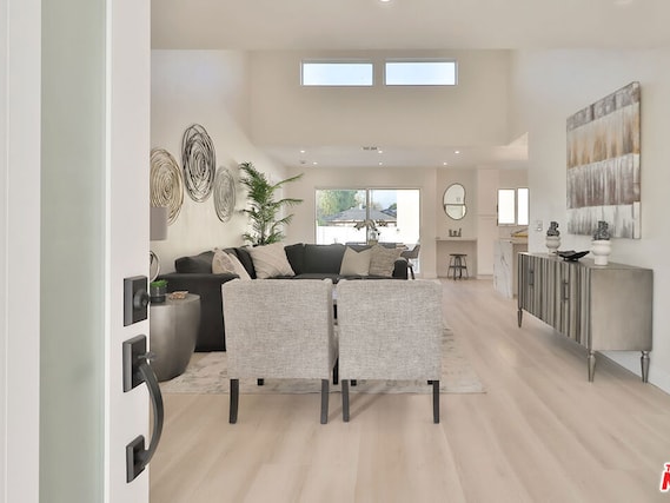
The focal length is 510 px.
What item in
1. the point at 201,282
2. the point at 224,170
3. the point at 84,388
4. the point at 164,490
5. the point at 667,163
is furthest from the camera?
the point at 224,170

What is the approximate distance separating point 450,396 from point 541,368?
3.72 ft

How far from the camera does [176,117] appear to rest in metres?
5.32

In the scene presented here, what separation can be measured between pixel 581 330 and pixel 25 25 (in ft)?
13.2

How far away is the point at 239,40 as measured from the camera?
3.64m

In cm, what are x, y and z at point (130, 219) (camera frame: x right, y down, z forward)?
(-34, -5, 85)

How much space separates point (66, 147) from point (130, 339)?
1.06 ft

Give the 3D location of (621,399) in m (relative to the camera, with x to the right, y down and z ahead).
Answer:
(1.91, 0.99, 3.36)

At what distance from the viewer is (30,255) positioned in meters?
0.64

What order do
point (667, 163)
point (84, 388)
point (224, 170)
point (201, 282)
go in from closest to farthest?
point (84, 388)
point (667, 163)
point (201, 282)
point (224, 170)

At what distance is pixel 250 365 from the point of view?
2.95 m

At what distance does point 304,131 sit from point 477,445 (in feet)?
21.3

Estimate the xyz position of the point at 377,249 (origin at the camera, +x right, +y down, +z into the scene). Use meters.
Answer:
(0.60, -0.03, 7.22)

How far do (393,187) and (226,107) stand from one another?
17.0ft

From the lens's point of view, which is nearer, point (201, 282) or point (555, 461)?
point (555, 461)

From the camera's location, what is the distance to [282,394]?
140 inches

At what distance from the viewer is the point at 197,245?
5.99 metres

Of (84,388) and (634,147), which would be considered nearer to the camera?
(84,388)

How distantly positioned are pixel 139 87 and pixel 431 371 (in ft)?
7.98

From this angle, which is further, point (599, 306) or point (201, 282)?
point (201, 282)

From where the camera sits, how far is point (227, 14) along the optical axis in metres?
3.20

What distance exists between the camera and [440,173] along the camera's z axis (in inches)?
449

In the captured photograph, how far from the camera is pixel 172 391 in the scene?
3.55 m
